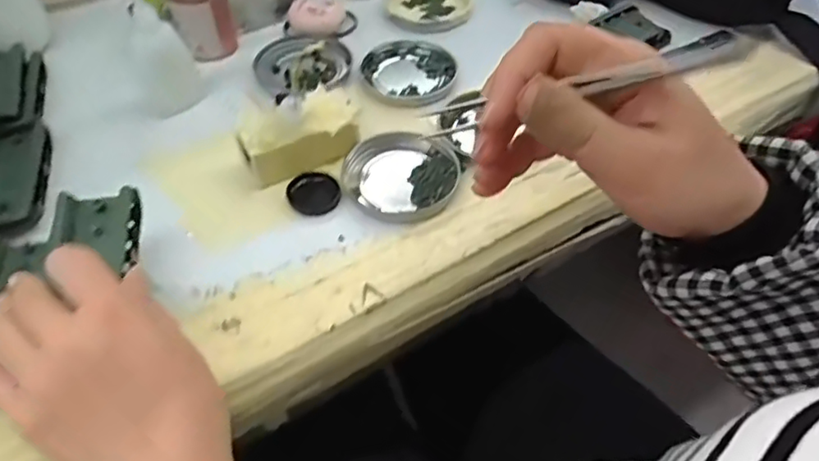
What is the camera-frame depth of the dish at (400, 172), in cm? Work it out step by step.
Opposite edges: (340, 176), (461, 175)
Physical size parallel to the image plane: about 8.4 cm
Size in pixels = sqrt((461 - 340)^2 + (176 - 175)^2) = 121 px
Focal length: about 600 px
Depth = focal length * physical size / size in pixels = 600 * 8.4 / 121 = 41.7 cm
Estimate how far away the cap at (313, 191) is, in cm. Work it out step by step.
Opposite edges: (286, 194), (341, 194)
Physical size parallel to the image plane: about 3.8 cm
Size in pixels = 341 - 286 = 55 px
Depth = focal length * physical size / size in pixels = 600 * 3.8 / 55 = 41.5 cm
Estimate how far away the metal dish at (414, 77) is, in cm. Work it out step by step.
Opposite edges: (359, 72), (457, 72)
Physical size parallel to the image plane: about 8.0 cm
Size in pixels = 457 - 359 = 98 px
Depth = focal length * physical size / size in pixels = 600 * 8.0 / 98 = 49.0 cm
